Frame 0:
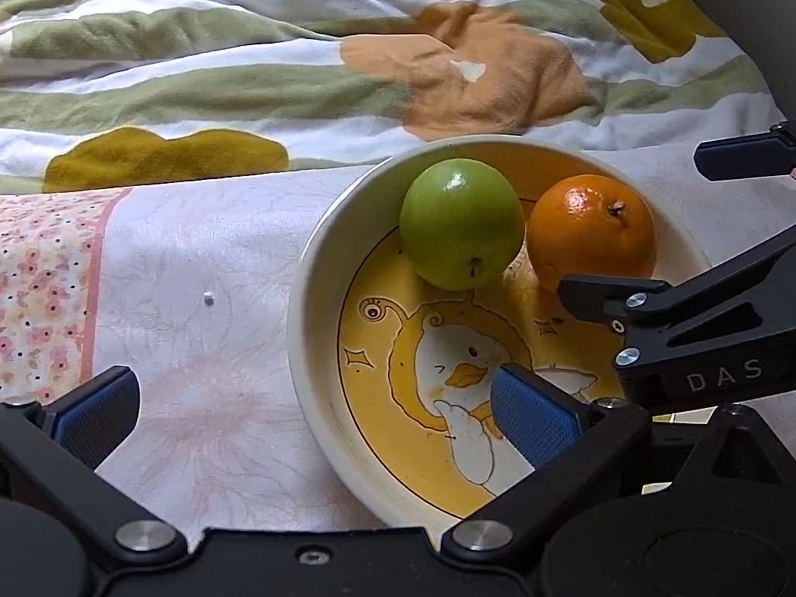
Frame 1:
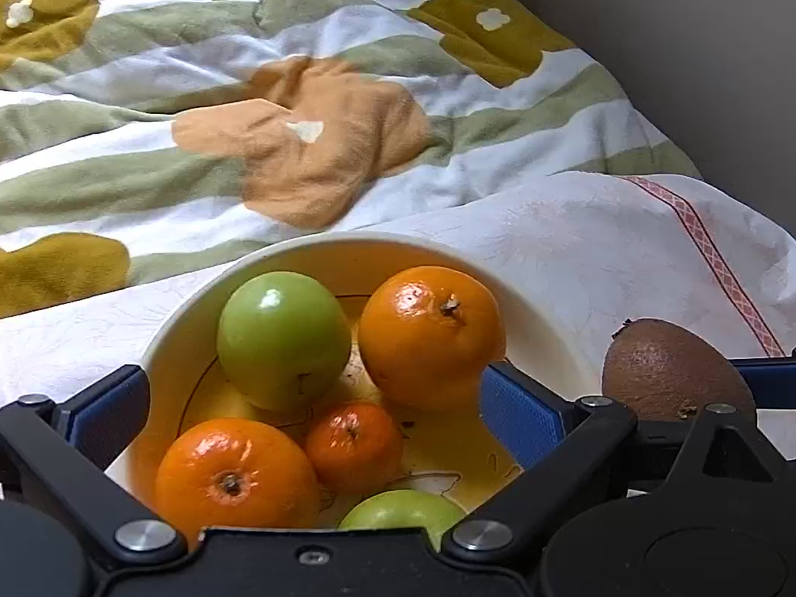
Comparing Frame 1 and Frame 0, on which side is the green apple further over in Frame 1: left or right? left
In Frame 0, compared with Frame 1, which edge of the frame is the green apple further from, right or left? left
